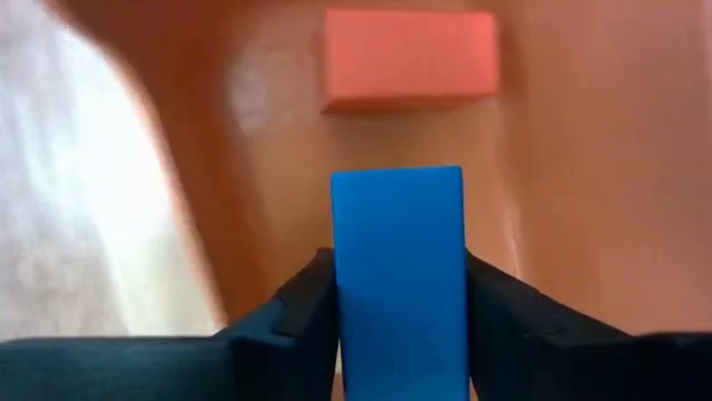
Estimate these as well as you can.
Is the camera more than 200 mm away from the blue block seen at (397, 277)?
no
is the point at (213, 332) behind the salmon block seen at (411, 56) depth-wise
yes
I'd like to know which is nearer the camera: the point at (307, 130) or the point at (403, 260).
the point at (403, 260)
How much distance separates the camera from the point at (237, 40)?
131 mm
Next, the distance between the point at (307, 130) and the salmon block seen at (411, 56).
48 mm
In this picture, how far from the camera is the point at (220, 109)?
134 mm
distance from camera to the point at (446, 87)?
125 mm
